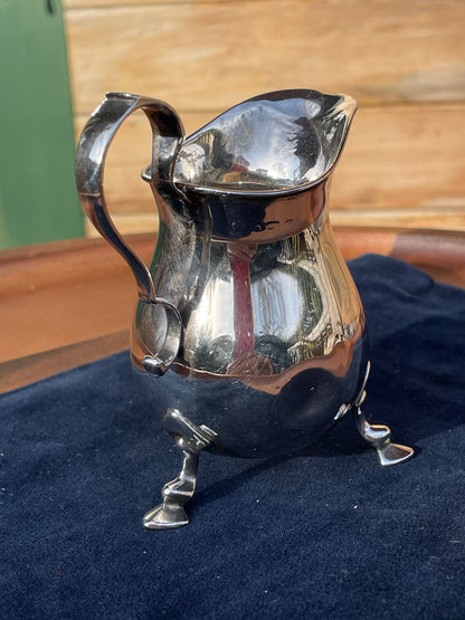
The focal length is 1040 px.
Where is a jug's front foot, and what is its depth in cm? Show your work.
Location: (187, 475)
Edge pixels: (165, 528), (191, 422)
Apparent span = √((191 - 165)² + (528 - 422)²) = 109 px
Real span ≈ 2.4 cm
Depth = focal length × real span / apparent span = 1040 × 2.4 / 109 = 22.9 cm
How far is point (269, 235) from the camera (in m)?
0.218
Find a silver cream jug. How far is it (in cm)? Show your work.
Location: (240, 280)
Edge pixels: (220, 116), (264, 455)
Apparent span = √((264 - 220)² + (455 - 116)²) = 342 px
Real span ≈ 7.3 cm
Depth = focal length × real span / apparent span = 1040 × 7.3 / 342 = 22.2 cm
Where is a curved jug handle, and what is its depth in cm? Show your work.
Location: (96, 196)
Edge pixels: (114, 93), (161, 372)
Apparent span = √((161 - 114)² + (372 - 93)²) = 283 px
Real span ≈ 5.4 cm
Depth = focal length × real span / apparent span = 1040 × 5.4 / 283 = 19.8 cm
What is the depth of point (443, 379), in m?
0.281
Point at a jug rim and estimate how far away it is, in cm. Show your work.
Location: (287, 117)
Edge pixels: (146, 178), (357, 106)
Apparent span = √((357 - 146)² + (178 - 106)²) = 223 px
Real span ≈ 5.2 cm
Depth = focal length × real span / apparent span = 1040 × 5.2 / 223 = 24.3 cm
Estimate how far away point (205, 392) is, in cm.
22.2
